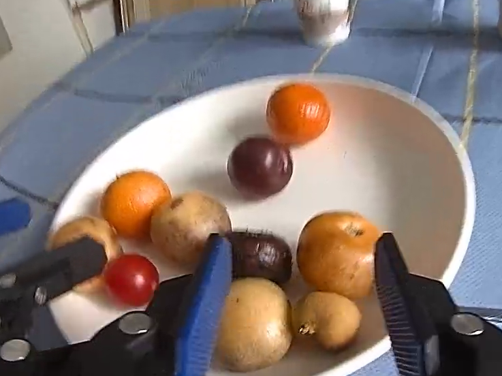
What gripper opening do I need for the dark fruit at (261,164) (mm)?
39mm.
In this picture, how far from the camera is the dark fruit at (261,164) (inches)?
9.8in.
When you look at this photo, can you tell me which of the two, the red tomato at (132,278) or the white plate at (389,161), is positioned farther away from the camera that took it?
The white plate.
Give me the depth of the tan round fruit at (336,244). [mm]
180mm.
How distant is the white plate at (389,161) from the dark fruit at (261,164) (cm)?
8.4cm.
